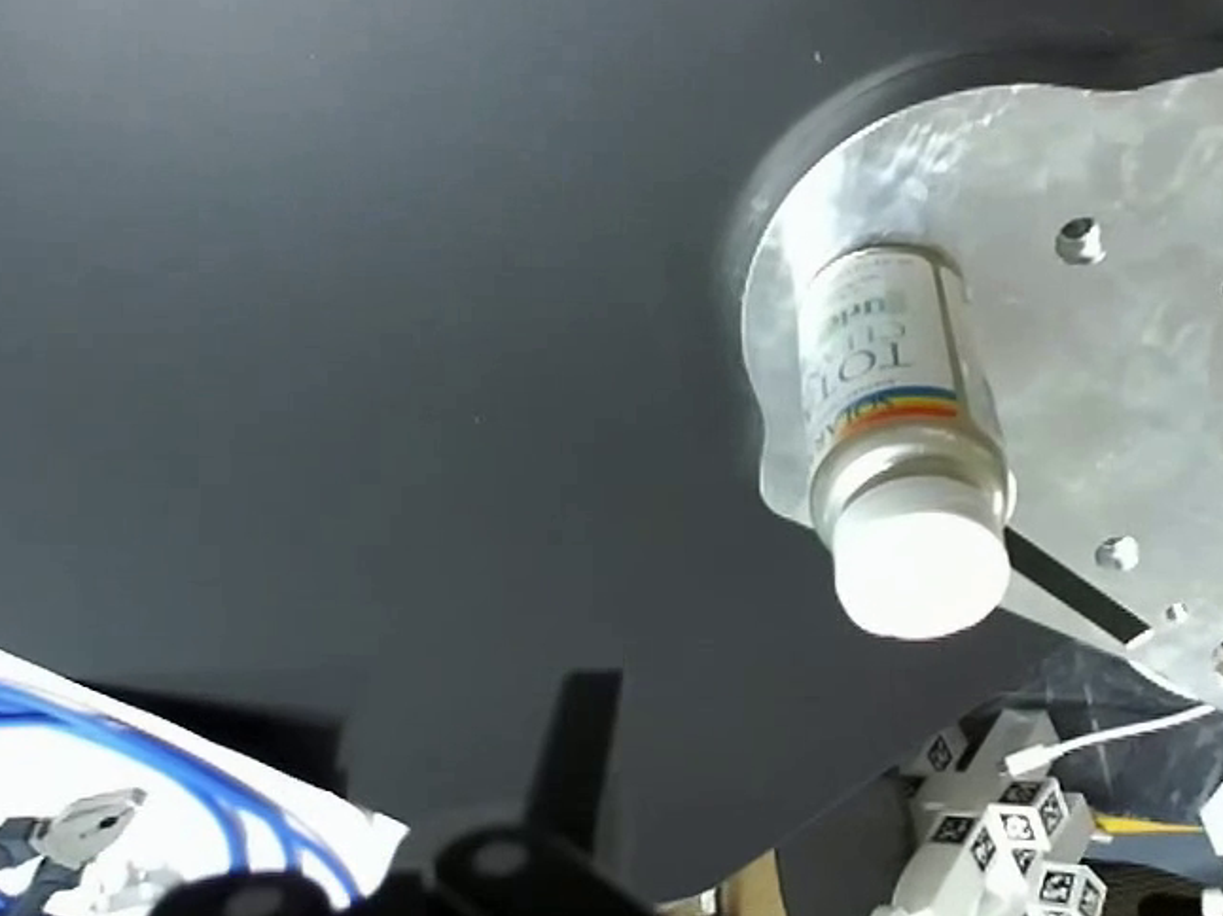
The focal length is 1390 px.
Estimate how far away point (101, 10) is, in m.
0.356
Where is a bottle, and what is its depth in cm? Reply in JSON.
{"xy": [900, 411], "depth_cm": 32.7}
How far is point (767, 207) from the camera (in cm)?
38.9
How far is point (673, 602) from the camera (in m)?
0.509
